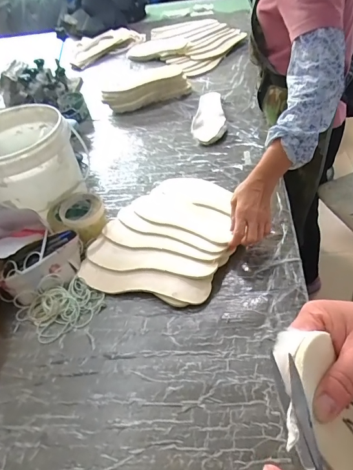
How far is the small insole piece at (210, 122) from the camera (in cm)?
106.7
